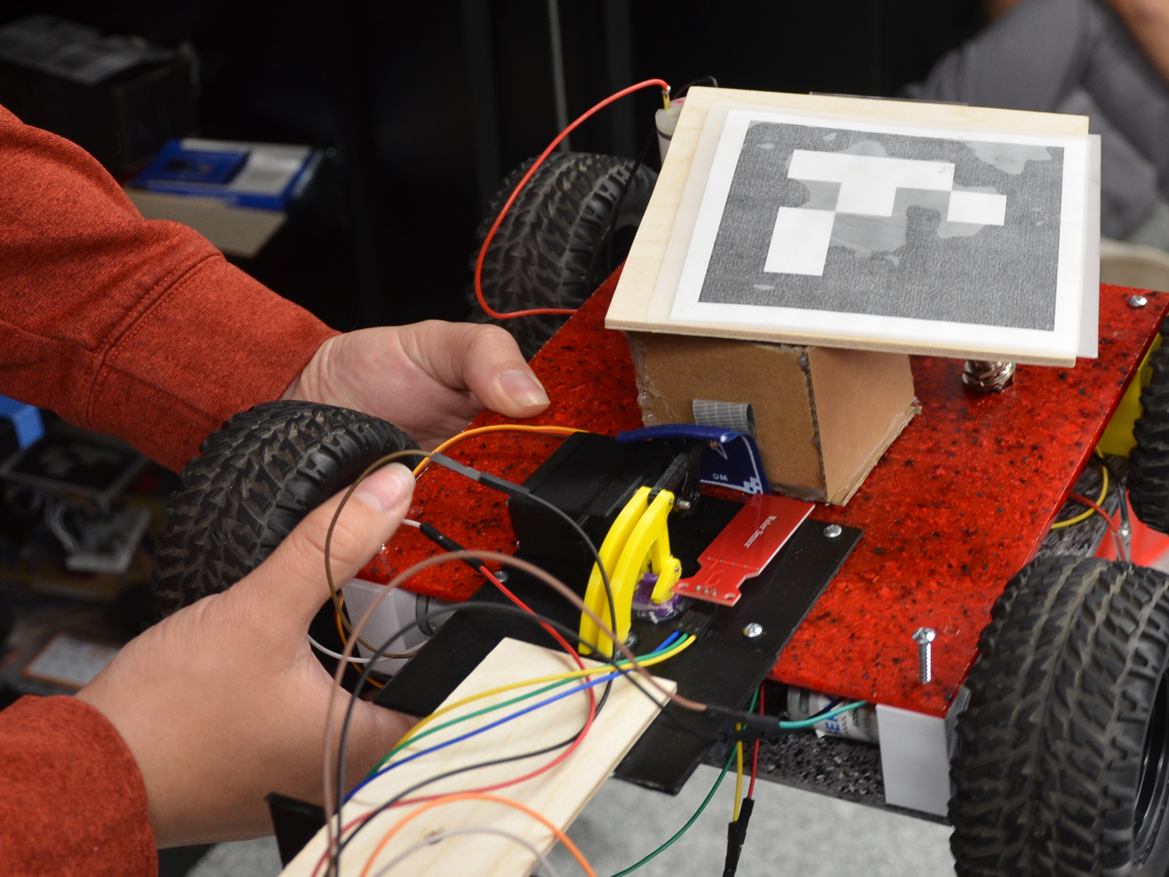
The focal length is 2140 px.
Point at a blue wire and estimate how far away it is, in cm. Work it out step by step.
Position in the image: (499, 721)
Edge pixels: (346, 794), (682, 632)
Size in the image = sqrt((682 - 346)**2 + (794 - 632)**2) = 373 px
Physical size ~ 11.6 cm
Distance = focal length * physical size / size in the image = 2140 * 11.6 / 373 = 66.6 cm
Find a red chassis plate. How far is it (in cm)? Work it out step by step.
Position in the image: (903, 504)
Edge pixels: (418, 504), (1076, 472)
Size in the image = sqrt((1076 - 418)**2 + (504 - 472)**2) = 659 px
Physical size ~ 23.1 cm
Distance = focal length * physical size / size in the image = 2140 * 23.1 / 659 = 75.0 cm
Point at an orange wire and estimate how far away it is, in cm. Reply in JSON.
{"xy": [571, 851], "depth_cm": 64.6}
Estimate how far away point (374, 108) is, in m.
1.38
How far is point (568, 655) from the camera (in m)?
0.68
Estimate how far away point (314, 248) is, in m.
1.46
